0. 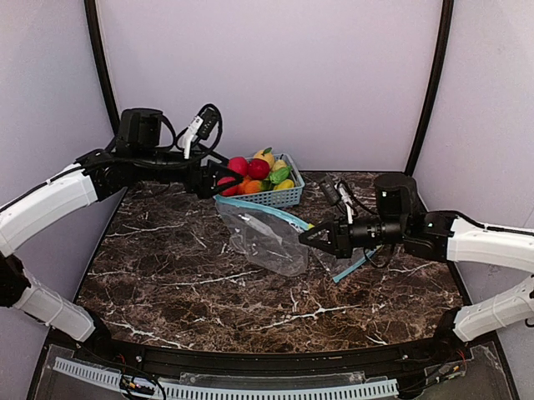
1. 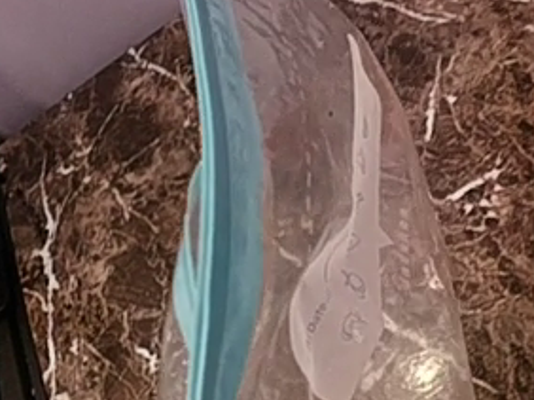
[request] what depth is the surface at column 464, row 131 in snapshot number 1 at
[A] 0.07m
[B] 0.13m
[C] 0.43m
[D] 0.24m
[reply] [C]
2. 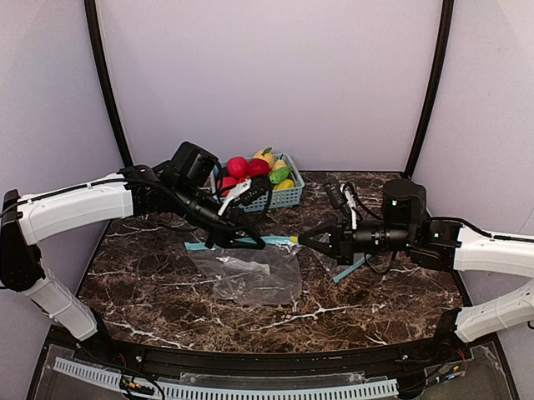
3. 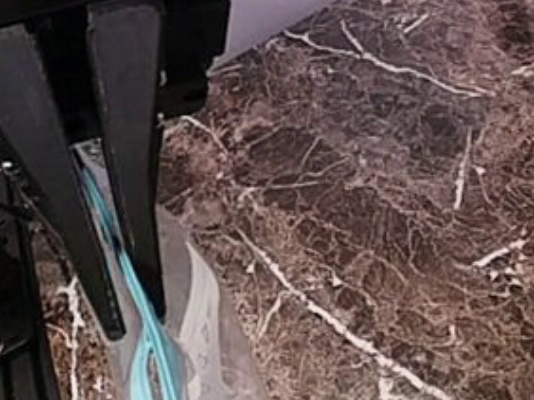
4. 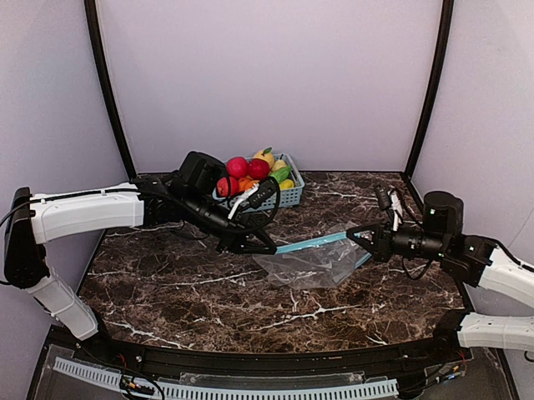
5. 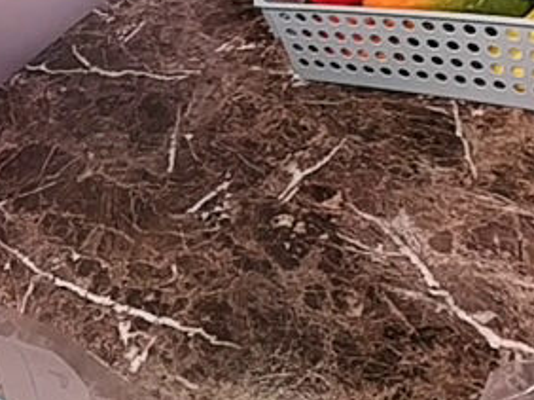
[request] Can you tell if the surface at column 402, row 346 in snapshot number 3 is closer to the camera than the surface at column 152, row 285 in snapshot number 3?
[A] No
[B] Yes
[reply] [A]
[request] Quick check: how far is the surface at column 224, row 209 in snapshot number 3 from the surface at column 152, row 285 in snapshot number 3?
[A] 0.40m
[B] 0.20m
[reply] [A]
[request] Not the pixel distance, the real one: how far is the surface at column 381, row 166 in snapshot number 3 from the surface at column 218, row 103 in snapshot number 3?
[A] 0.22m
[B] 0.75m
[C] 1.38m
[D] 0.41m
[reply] [A]
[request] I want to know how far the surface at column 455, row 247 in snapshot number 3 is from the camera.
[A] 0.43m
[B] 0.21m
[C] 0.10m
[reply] [A]
